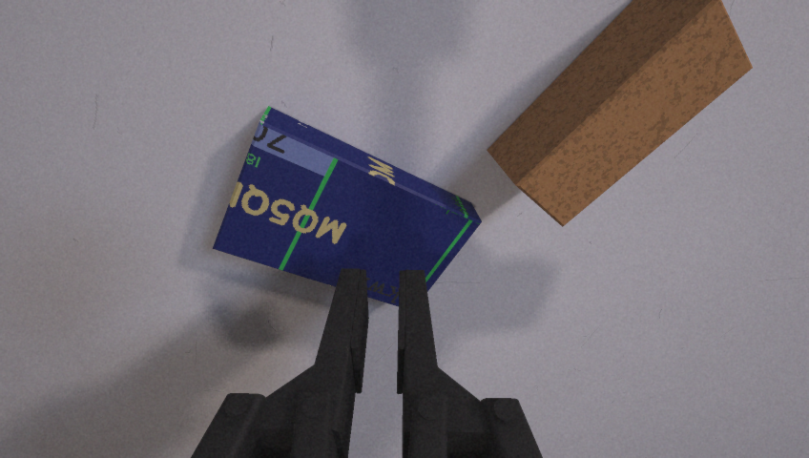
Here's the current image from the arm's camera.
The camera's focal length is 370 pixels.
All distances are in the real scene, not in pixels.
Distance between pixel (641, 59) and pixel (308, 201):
0.101 metres
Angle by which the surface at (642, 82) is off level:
0 degrees
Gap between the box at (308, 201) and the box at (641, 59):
0.018 metres
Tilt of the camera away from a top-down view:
35 degrees
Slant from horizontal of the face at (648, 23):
90 degrees
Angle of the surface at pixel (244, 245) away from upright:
90 degrees
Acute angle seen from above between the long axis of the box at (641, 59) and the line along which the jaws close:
50 degrees
